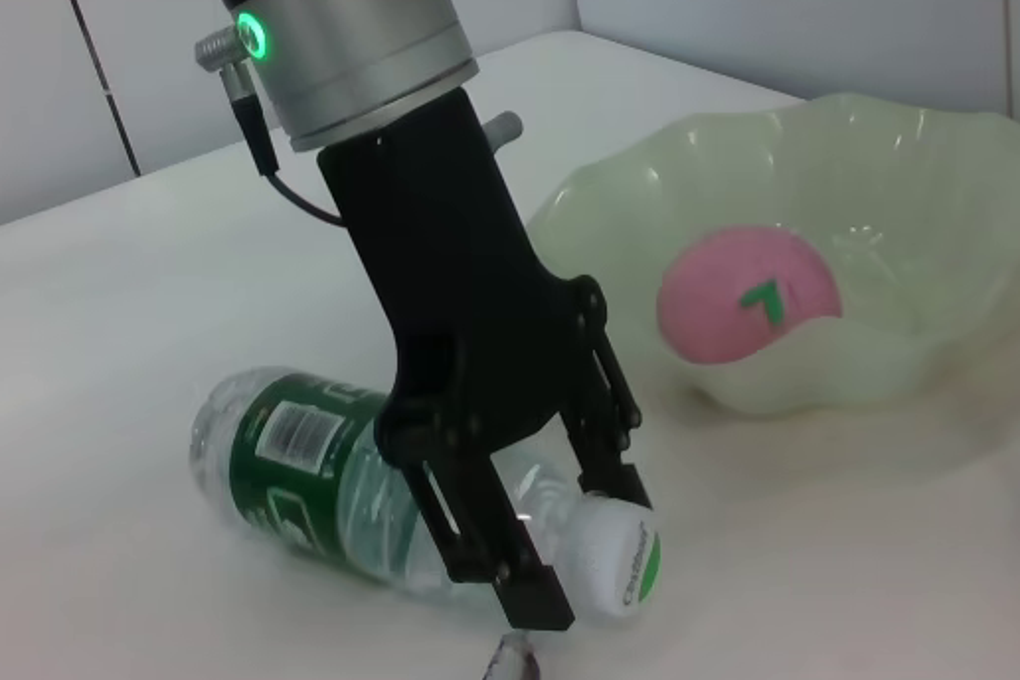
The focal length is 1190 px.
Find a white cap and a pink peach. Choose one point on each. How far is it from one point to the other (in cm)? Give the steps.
White cap: pixel (621, 562), depth: about 35.1 cm
Pink peach: pixel (748, 315), depth: about 43.9 cm
Gap in the image plane: about 9.0 cm
Depth gap = 43.9 - 35.1 = 8.8 cm
Total distance = sqrt(gap in the image plane^2 + depth gap^2) = sqrt(9.0^2 + 8.8^2) = 12.6 cm
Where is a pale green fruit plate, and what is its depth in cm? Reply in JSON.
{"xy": [884, 157], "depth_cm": 54.1}
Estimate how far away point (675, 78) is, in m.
0.814
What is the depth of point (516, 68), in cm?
91.0
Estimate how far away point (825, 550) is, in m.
0.385
